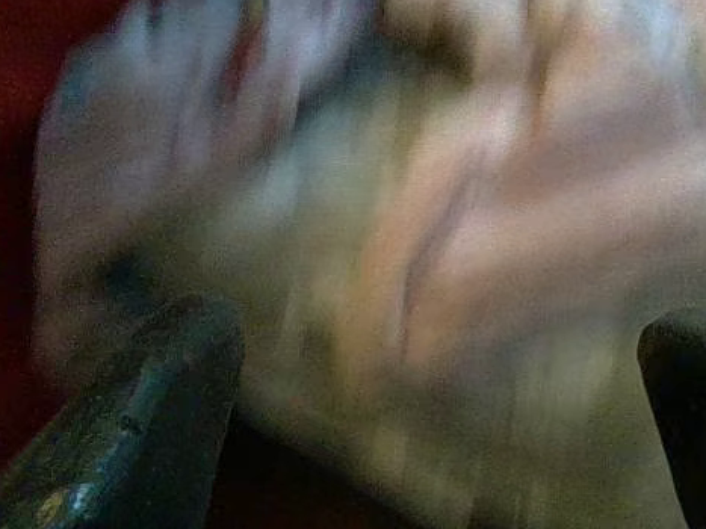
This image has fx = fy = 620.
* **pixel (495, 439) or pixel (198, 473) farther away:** pixel (495, 439)
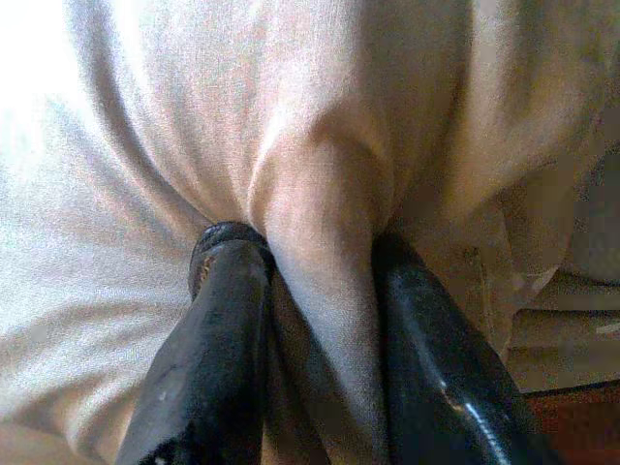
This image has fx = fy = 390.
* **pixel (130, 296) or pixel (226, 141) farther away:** pixel (130, 296)
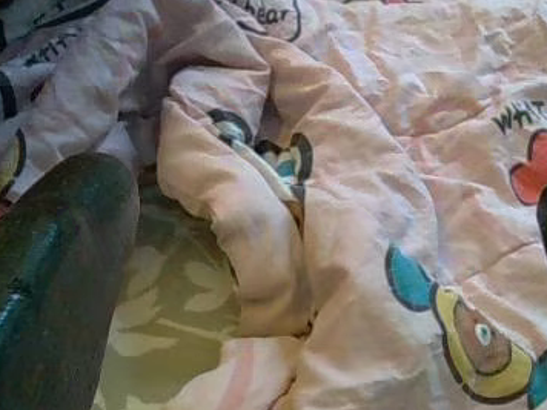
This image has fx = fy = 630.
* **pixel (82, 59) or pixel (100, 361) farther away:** pixel (82, 59)
